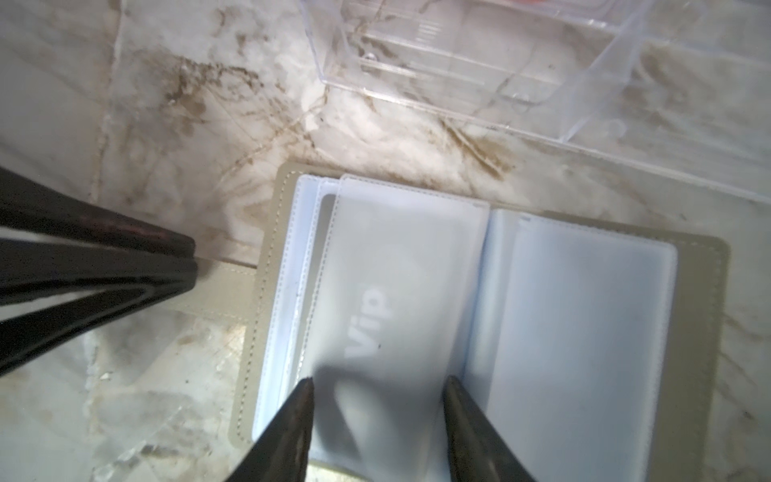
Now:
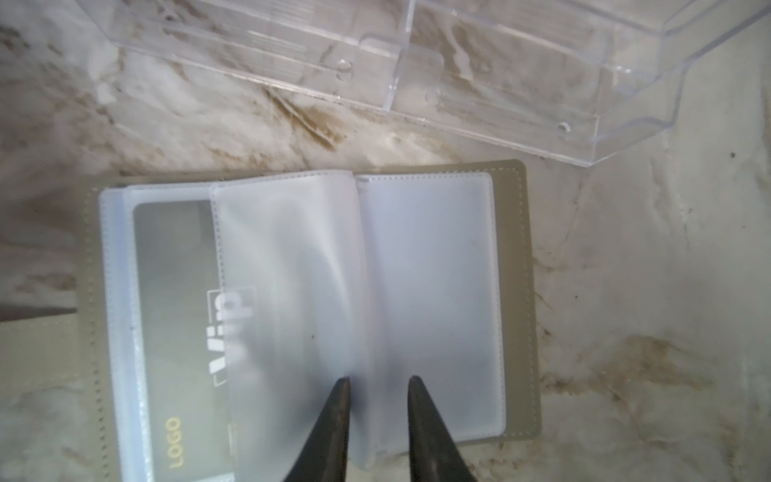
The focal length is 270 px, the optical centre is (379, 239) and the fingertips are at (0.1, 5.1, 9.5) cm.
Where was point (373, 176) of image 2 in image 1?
[536, 216]
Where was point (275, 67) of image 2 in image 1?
[452, 100]
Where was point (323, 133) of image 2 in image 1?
[492, 162]
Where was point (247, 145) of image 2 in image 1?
[420, 171]
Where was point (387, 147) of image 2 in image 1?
[558, 179]
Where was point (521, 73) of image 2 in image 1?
[727, 103]
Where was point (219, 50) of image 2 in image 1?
[405, 84]
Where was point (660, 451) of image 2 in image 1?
out of view
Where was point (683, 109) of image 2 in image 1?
out of view
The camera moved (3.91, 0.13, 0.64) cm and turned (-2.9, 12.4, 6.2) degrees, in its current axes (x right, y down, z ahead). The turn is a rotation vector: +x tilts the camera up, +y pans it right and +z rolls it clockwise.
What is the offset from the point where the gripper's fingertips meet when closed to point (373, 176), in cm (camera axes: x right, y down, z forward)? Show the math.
Same point in image 1: (536, 216)
Lens distortion: small
Corrected for the turn = (536, 216) rotated by (2.9, -12.4, -6.2) degrees = (463, 192)
Disparity in x = 463 − 373 = 90 px
Pixels from centre = 463 − 379 = 84 px
Depth = (focal length × move right − pixels from centre × move ahead) ÷ disparity = (270 × 3.91 − 84 × 0.64) ÷ 90 = (1055.7 − 53.76) ÷ 90 = 1001.94 ÷ 90 = 11.1 cm
Right of the camera ≈ -0.3 cm
Down from the camera ≈ -2.4 cm
From the fingertips = (right, down, depth) − fingertips = (-0.3, -2.4, 11.1) − (0.1, 5.1, 9.5) = (-0.4, -7.5, 1.6) cm
Is that point where the fingertips would close? no
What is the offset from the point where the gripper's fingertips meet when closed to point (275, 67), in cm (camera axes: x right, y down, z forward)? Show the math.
Same point in image 1: (452, 100)
Lens distortion: small
Corrected for the turn = (452, 100) rotated by (2.9, -12.4, -6.2) degrees = (377, 83)
Disparity in x = 377 − 275 = 102 px
Pixels from centre = 377 − 379 = -2 px
Depth = (focal length × move right − pixels from centre × move ahead) ÷ disparity = (270 × 3.91 − (-2) × 0.64) ÷ 102 = (1055.7 − (-1.28)) ÷ 102 = 1056.98 ÷ 102 = 10.4 cm
Right of the camera ≈ -4.0 cm
Down from the camera ≈ -6.2 cm
From the fingertips = (right, down, depth) − fingertips = (-4.0, -6.2, 10.4) − (0.1, 5.1, 9.5) = (-4.1, -11.3, 0.9) cm
Is that point where the fingertips would close? no
